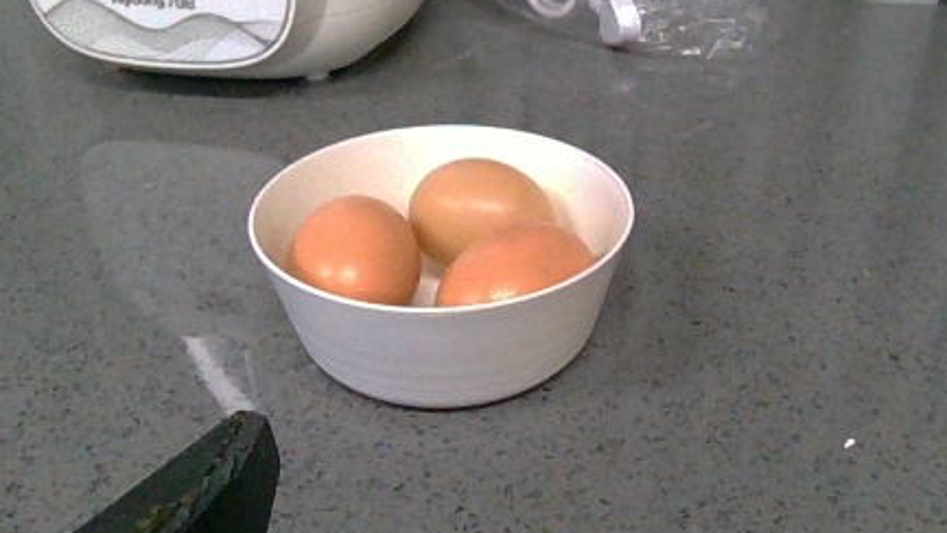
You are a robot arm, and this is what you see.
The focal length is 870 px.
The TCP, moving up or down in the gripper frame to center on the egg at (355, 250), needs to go 6.2 centimetres down.
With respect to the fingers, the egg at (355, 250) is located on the left.
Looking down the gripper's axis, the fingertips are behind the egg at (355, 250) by 14.9 centimetres.
